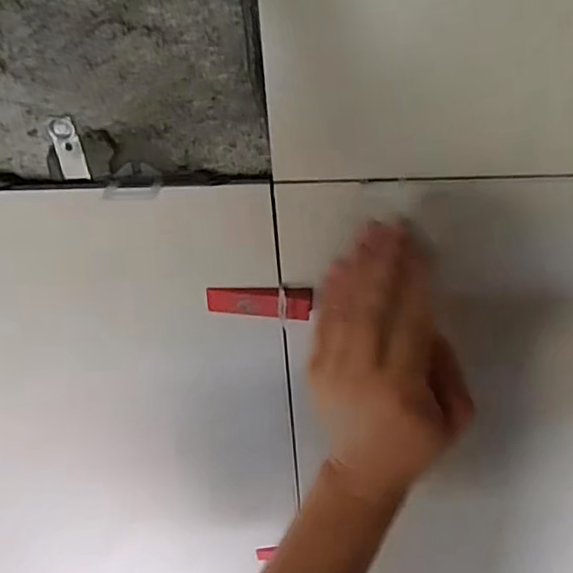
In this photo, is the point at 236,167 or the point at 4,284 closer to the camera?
the point at 236,167

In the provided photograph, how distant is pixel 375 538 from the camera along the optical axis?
327 millimetres

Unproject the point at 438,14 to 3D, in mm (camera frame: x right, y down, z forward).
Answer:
(139, -239, 467)

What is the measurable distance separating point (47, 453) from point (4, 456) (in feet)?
0.240

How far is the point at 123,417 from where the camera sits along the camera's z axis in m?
1.230

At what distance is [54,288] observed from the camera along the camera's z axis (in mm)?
1102

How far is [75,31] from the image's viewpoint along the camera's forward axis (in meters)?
0.327

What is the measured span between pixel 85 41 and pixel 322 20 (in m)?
0.219

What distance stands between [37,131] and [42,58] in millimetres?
43

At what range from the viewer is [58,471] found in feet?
3.852

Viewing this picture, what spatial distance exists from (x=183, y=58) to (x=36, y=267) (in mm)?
871

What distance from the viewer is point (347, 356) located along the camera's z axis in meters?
0.289

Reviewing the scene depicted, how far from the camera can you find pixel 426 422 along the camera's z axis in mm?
281

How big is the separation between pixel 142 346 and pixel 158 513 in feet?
1.254

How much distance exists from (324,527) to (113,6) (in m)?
0.320

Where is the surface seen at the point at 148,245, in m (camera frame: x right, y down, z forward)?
(-0.266, -0.081, 1.207)

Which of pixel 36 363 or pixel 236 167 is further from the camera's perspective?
pixel 36 363

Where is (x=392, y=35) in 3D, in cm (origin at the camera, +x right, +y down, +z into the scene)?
(10.1, -22.1, 47.6)

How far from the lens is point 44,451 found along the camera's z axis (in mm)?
1162

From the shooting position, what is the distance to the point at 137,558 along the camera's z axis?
49.49 inches
